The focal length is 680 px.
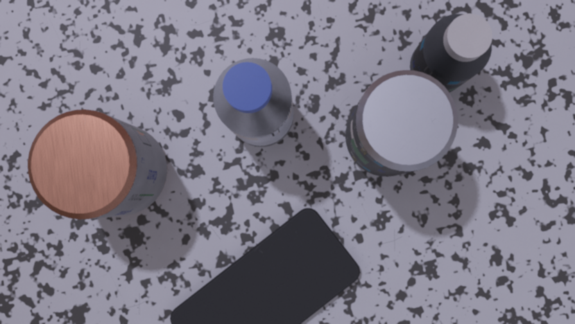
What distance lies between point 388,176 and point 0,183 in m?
0.320

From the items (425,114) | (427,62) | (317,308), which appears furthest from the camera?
(317,308)

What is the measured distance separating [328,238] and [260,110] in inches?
6.14

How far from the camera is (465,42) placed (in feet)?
1.494

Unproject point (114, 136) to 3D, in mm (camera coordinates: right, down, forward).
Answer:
(-115, -17, 453)

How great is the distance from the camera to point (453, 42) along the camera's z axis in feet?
1.495

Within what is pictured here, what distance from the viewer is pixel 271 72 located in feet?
1.466

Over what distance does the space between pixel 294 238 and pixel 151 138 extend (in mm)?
140

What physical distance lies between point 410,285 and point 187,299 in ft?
0.595

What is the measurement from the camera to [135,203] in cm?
49.8

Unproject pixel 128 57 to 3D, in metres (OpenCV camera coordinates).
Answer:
(-0.133, -0.087, 0.568)

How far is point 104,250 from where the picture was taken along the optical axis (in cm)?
56.0

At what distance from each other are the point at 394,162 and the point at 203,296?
20.7 centimetres

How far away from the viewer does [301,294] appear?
0.546m

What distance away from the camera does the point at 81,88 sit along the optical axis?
0.567 m

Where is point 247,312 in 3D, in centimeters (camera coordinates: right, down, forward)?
(-3.2, 12.0, 54.6)

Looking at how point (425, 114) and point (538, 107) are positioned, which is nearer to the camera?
point (425, 114)

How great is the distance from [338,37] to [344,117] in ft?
0.218

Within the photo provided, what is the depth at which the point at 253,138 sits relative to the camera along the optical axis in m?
0.478

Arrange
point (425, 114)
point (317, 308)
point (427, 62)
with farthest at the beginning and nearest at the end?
point (317, 308), point (427, 62), point (425, 114)

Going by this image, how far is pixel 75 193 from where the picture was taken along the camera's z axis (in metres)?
0.452

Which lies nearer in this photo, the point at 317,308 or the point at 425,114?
the point at 425,114
